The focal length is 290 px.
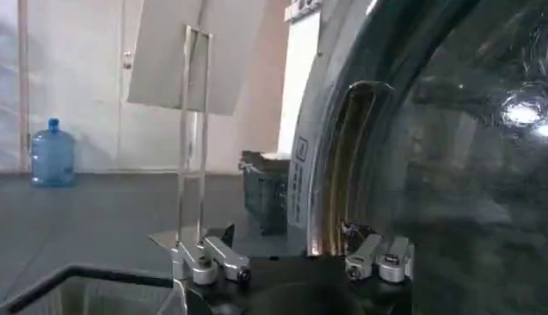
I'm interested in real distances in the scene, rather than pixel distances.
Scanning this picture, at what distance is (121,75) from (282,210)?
2.457 m

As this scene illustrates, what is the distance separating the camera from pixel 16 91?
2.671 metres

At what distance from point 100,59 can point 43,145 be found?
1014 millimetres

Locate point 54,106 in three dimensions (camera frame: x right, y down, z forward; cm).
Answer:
(-216.2, -50.3, 281.0)

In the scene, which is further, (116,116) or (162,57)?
(116,116)

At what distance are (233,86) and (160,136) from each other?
199.4 cm

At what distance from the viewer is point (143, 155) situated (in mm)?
3196

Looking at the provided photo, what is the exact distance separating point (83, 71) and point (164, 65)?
2156 mm

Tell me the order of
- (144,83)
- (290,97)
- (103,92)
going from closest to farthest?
(144,83), (290,97), (103,92)

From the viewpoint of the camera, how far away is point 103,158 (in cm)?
303.0

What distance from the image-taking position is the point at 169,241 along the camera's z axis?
4.808 feet

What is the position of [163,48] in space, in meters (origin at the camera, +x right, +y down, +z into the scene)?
(-0.489, -0.482, 1.273)

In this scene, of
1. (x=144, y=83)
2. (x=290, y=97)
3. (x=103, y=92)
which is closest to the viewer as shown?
(x=144, y=83)

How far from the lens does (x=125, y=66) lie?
3.004 m

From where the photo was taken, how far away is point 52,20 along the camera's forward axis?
2.714 metres

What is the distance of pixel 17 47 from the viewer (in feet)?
8.647

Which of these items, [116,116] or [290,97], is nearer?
[290,97]

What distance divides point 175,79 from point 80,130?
218.8 cm

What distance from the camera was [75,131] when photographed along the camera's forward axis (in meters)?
2.903

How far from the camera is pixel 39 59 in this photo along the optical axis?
8.913ft

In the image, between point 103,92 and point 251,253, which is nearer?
point 251,253

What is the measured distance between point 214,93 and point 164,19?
0.409 m

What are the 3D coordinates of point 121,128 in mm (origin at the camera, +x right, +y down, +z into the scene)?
(-1643, -310, 3080)
